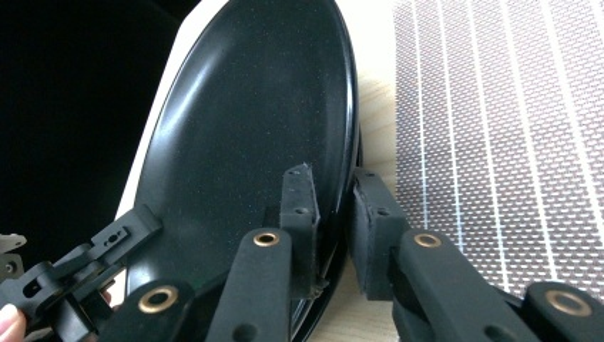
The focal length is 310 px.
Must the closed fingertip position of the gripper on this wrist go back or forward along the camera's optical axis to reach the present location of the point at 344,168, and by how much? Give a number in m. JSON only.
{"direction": "back", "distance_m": 0.022}

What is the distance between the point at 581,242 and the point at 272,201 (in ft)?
0.406

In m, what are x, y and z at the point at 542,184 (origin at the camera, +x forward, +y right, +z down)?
(0.102, 0.080, 0.005)

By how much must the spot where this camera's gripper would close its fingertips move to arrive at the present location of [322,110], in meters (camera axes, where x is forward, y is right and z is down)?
(0.021, 0.000, -0.033)

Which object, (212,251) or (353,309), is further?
(212,251)

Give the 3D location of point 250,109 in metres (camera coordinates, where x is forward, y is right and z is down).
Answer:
(0.200, -0.033, -0.040)

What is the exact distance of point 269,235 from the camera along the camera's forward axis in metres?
0.071

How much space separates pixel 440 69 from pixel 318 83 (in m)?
0.058

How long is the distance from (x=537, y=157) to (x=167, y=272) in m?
0.214

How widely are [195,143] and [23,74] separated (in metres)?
0.978

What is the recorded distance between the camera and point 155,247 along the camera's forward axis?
224mm

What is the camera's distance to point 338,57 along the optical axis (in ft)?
0.361

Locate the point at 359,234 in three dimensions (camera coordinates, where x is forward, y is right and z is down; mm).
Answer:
(80, 15, 17)

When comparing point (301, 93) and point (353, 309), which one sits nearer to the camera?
point (353, 309)

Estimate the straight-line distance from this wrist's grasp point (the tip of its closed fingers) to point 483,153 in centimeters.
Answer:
6.3

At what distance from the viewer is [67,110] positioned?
91.7 cm

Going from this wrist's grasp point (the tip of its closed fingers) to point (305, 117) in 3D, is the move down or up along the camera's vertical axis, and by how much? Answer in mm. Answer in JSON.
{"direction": "up", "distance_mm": 33}

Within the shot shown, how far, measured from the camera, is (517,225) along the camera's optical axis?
0.103 m

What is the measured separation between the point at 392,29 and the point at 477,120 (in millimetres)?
81

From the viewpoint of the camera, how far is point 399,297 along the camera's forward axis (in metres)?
0.069

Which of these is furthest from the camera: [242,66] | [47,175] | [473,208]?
[47,175]

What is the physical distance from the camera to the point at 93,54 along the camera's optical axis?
1.017 metres

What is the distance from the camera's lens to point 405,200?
0.135 meters

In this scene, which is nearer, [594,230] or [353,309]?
[594,230]

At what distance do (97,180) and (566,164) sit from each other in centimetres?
108.4

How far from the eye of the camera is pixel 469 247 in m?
0.111

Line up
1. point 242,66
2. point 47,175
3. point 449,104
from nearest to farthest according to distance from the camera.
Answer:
point 449,104 → point 242,66 → point 47,175
